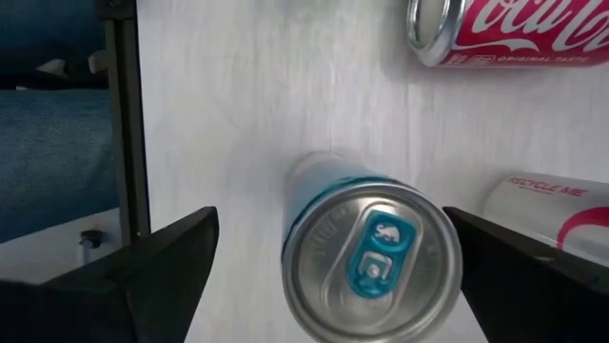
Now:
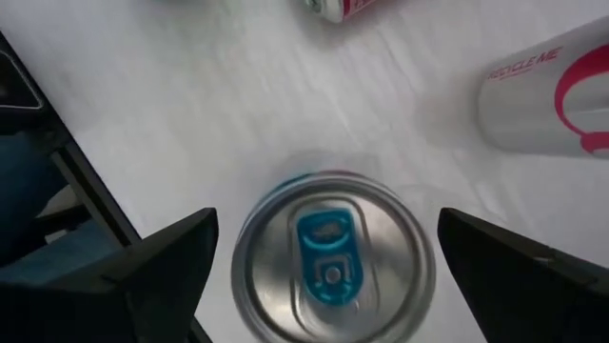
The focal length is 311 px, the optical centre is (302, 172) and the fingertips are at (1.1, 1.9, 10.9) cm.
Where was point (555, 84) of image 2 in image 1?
[568, 216]
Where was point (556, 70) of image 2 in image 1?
[573, 206]
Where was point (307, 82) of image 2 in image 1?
[368, 98]
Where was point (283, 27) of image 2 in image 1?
[376, 40]
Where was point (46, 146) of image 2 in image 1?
[105, 10]
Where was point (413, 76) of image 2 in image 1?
[451, 142]
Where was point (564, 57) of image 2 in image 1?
[585, 199]
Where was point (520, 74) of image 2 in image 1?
[539, 193]
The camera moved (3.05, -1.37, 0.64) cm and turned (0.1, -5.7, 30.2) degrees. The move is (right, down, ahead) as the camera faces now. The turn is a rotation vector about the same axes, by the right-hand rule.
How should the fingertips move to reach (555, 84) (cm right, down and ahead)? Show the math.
In image 1: (568, 216)
Lens distortion: small
Without the rotation = (568, 216) rotated by (-0.1, 5.7, -30.2) degrees = (610, 59)
Shift in x = 610 - 555 = 55 px
Pixels from centre = 610 - 302 = 308 px
Depth = (focal length * move right - pixels from centre * move ahead) / shift = (311 * 3.05 - 308 * 0.64) / 55 = (948.55 - 197.12) / 55 = 751.43 / 55 = 13.7 cm
Right of the camera: about 11.3 cm
Down from the camera: about -3.9 cm
From the fingertips = (right, down, depth) - fingertips = (11.3, -3.9, 13.7) - (1.1, 1.9, 10.9) = (10.2, -5.8, 2.8) cm
Between the fingers? no
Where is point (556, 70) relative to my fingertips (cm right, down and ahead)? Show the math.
In image 1: (573, 206)
Lens distortion: small
Without the rotation = (573, 206) rotated by (-0.1, 5.7, -30.2) degrees = (609, 47)
Shift in x = 609 - 556 = 53 px
Pixels from centre = 609 - 302 = 307 px
Depth = (focal length * move right - pixels from centre * move ahead) / shift = (311 * 3.05 - 307 * 0.64) / 53 = (948.55 - 196.48) / 53 = 752.07 / 53 = 14.2 cm
Right of the camera: about 11.8 cm
Down from the camera: about -4.7 cm
From the fingertips = (right, down, depth) - fingertips = (11.8, -4.7, 14.2) - (1.1, 1.9, 10.9) = (10.7, -6.6, 3.3) cm
Between the fingers? no
